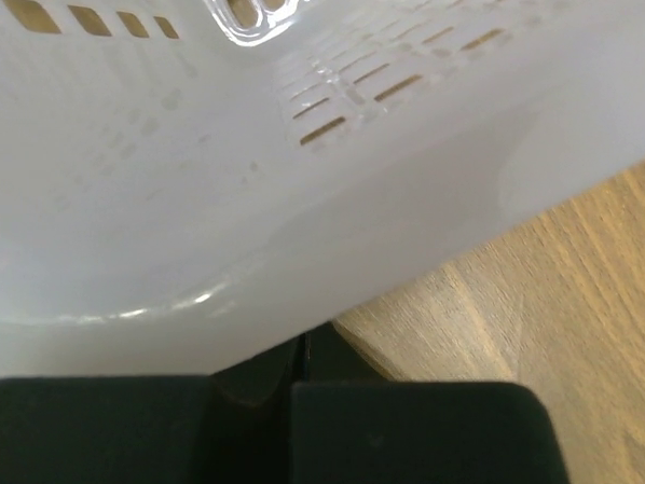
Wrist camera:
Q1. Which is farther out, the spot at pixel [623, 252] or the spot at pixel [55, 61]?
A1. spot at pixel [623, 252]

